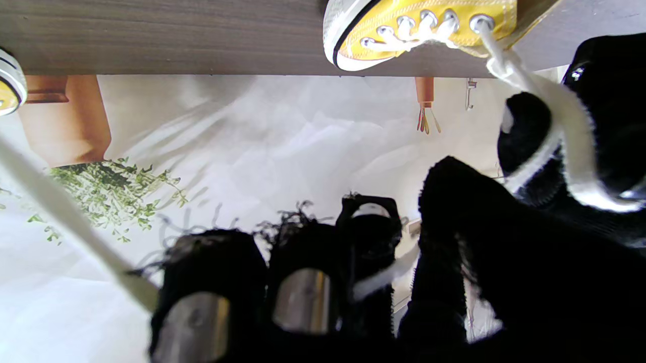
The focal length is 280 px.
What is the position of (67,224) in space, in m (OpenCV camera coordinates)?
(-0.333, 0.050, 0.357)

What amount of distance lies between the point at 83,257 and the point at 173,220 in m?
0.119

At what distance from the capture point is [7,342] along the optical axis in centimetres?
33.1

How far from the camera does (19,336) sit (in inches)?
13.31

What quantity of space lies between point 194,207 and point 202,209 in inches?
0.52

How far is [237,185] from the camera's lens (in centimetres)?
48.2

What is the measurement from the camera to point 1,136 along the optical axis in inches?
11.70

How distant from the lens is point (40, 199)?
0.338 meters

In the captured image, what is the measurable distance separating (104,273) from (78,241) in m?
0.057

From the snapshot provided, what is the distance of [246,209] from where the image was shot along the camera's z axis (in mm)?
495

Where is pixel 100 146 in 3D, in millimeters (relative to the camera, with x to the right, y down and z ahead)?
(-285, -51, 354)

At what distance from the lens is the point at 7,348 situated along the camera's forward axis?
332 millimetres

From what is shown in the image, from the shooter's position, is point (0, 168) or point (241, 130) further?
point (241, 130)

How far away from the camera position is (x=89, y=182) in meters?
0.362

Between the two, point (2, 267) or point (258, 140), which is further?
point (258, 140)

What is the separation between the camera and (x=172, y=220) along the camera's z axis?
16.88 inches

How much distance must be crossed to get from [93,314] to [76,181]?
19.0 centimetres

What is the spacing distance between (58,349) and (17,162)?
0.827 feet

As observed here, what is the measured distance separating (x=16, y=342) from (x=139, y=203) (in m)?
0.218

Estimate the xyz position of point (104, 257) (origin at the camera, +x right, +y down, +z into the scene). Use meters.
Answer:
(-0.307, 0.101, 0.387)
